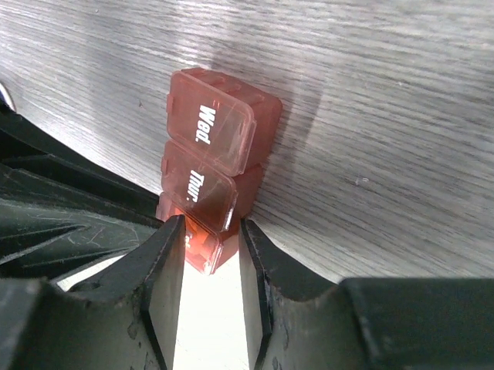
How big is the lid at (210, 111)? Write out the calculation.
Physical span ≈ 3.1 cm
Edges: (200, 152), (221, 73)
Apparent span = sqrt((221 - 200)^2 + (152 - 73)^2) = 82 px
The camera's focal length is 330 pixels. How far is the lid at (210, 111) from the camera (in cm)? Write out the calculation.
Depth = focal length * physical span / apparent span = 330 * 3.1 / 82 = 12.5 cm
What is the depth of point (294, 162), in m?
0.13
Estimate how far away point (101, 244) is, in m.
0.15
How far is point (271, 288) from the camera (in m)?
0.07
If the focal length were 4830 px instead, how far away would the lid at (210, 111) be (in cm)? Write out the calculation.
Depth = focal length * physical span / apparent span = 4830 * 3.1 / 82 = 182.6 cm
